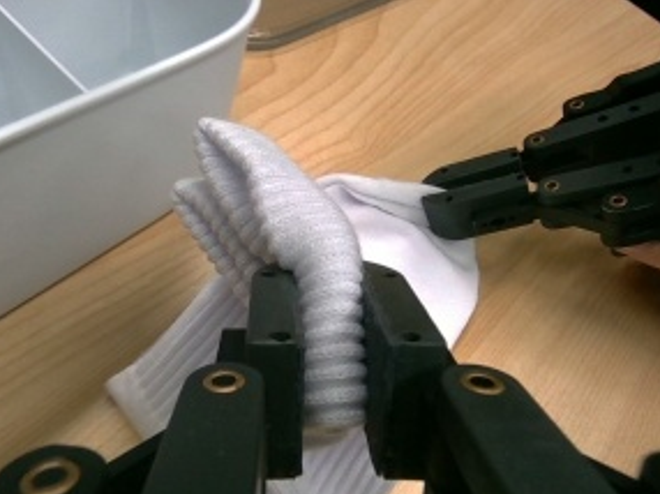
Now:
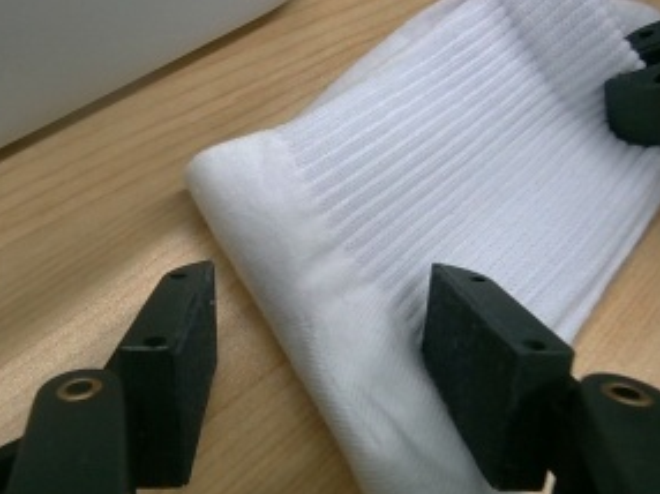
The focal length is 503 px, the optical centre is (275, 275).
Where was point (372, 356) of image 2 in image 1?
hidden
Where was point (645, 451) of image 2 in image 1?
on the gripper
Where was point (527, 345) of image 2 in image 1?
on the gripper
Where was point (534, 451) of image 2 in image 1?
on the gripper
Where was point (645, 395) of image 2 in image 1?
on the gripper
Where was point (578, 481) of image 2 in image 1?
on the gripper
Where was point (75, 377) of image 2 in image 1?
on the gripper
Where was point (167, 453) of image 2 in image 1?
on the gripper
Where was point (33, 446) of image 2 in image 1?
on the gripper
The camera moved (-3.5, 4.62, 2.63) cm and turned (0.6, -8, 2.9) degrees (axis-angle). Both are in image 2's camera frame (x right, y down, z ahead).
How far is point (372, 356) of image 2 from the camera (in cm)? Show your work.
Same point in image 1: hidden, so can't triangulate
Estimated depth ≈ 12.0 cm
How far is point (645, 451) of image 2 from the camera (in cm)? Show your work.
Same point in image 1: it moves with the camera, so can't triangulate
Estimated depth ≈ 5.8 cm
